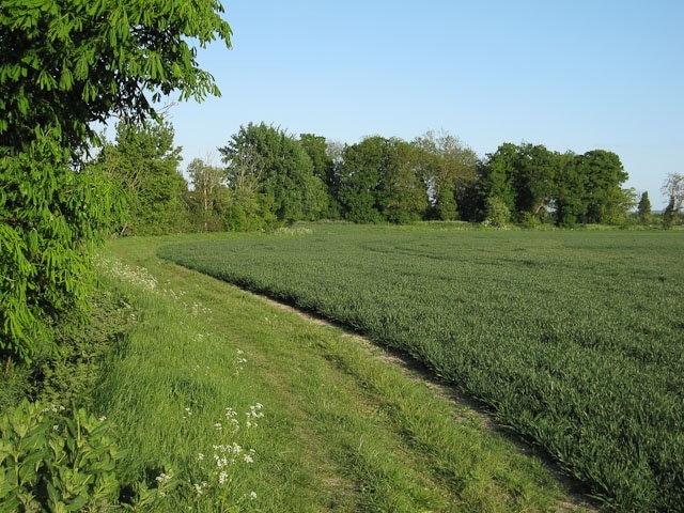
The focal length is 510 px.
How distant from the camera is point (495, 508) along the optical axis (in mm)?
4121

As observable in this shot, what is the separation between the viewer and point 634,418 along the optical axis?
5.61 meters

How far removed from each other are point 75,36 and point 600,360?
793cm

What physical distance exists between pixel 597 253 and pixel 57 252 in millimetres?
36599

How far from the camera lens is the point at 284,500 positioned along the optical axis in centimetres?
407

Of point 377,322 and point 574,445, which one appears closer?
point 574,445

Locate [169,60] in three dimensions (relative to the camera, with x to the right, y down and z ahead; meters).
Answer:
(-1.47, -1.67, 4.39)

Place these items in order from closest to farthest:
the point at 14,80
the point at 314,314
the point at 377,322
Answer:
the point at 14,80
the point at 377,322
the point at 314,314

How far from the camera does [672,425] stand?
18.0 feet

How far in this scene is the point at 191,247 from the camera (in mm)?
32812

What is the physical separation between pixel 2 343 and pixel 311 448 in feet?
9.71

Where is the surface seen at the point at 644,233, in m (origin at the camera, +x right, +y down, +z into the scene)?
(43.19, -3.28, 73.38)

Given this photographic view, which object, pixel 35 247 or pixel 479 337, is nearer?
pixel 35 247

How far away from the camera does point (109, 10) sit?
3.96m

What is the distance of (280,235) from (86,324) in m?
48.1

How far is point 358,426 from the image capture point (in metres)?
5.55

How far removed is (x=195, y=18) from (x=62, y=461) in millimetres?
3251

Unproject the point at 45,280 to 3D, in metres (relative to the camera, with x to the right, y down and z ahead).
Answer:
(-2.73, 0.22, 4.74)

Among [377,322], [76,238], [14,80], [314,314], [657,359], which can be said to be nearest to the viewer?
[14,80]

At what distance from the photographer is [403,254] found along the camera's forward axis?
102 feet

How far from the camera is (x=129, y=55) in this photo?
3975mm

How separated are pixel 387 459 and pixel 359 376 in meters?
2.70

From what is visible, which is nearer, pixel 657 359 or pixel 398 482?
pixel 398 482
